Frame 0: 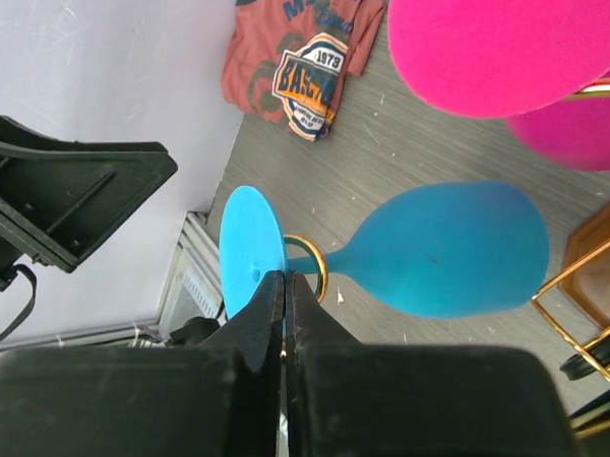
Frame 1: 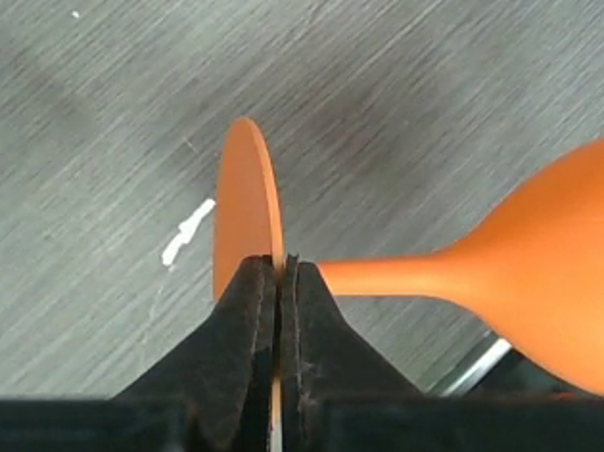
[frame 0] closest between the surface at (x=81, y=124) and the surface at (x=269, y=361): surface at (x=269, y=361)
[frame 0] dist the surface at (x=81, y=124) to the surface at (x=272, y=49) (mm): 299
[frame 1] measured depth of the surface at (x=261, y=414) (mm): 83
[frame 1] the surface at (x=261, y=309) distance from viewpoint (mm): 116
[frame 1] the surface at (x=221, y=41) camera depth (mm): 277
